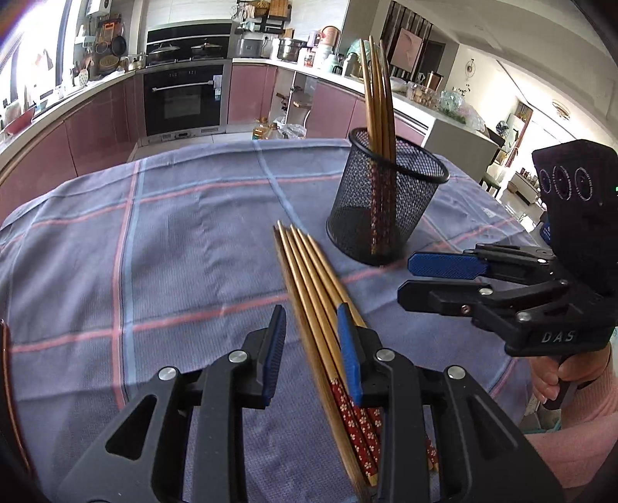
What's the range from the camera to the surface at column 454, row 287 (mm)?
roughly 110 mm

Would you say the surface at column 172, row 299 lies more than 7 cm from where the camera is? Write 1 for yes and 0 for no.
1

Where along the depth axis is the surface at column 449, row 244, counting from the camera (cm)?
roughly 25.6 cm

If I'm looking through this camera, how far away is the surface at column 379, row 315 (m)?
roughly 0.177 m

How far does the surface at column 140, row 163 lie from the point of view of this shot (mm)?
roughly 246 mm

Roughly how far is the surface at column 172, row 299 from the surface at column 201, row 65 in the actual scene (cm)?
roughly 228.2 cm

